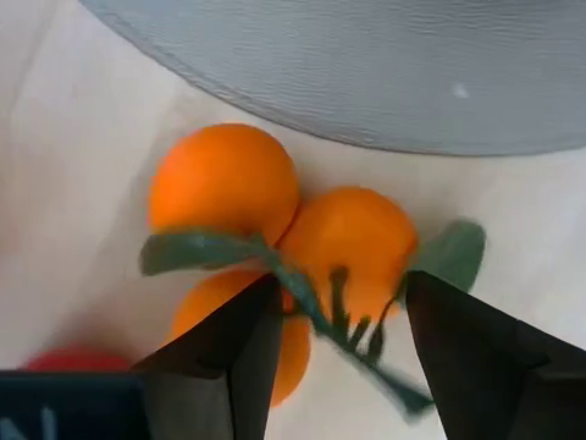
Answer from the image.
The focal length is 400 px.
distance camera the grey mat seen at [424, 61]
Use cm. About 13.1 cm from the camera.
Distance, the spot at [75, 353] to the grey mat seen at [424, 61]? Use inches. About 6.5 in.
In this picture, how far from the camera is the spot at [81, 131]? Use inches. Roughly 5.4 in from the viewpoint.
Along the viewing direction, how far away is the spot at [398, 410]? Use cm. 16.5 cm, roughly.
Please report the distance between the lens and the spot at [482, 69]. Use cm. Around 13.1 cm.
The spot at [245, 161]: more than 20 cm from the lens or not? no
